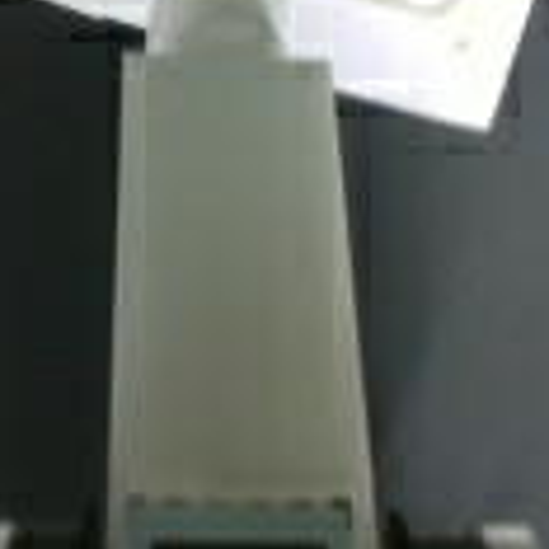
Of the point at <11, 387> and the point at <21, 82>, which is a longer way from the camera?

The point at <11, 387>

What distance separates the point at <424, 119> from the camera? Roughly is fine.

About 37cm

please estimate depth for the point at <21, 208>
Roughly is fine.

About 37cm

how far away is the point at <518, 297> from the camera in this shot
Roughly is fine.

About 42cm

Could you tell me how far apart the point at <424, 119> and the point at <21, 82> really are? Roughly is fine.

About 20cm

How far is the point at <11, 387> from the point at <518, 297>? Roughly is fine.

About 28cm

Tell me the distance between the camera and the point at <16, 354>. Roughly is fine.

About 41cm

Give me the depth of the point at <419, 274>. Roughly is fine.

About 41cm

